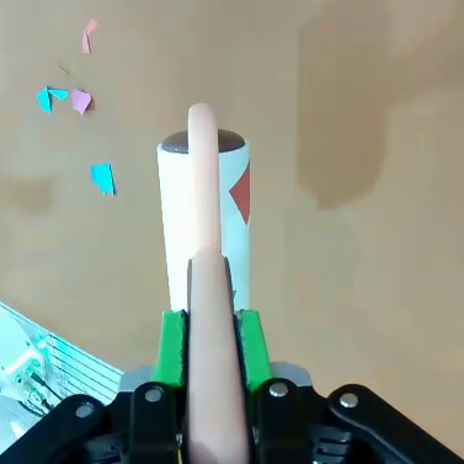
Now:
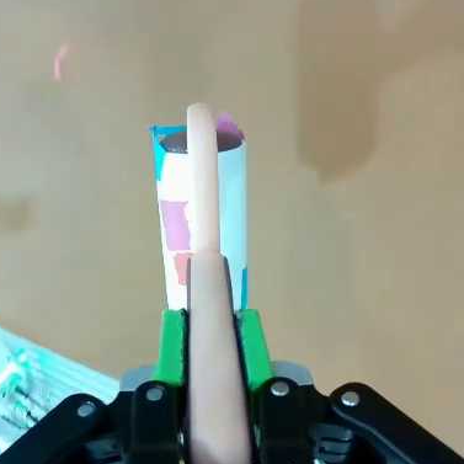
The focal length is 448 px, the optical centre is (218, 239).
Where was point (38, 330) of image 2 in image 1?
[55, 318]
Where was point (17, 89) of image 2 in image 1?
[43, 67]
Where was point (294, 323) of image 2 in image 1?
[320, 332]
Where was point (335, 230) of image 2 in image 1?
[371, 234]
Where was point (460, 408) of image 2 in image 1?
out of view
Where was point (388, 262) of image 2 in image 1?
[427, 274]
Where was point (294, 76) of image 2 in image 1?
[335, 62]
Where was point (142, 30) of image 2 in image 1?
[173, 7]
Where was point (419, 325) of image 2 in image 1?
[454, 345]
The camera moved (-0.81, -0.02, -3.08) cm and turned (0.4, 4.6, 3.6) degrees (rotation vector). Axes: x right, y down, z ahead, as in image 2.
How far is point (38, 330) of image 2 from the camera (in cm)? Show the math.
Same point in image 1: (55, 318)
Lens distortion: too large to triangulate
Depth ≈ 62.1 cm
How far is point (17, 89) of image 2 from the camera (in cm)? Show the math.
Same point in image 1: (43, 67)
Lens distortion: too large to triangulate
Depth ≈ 44.1 cm
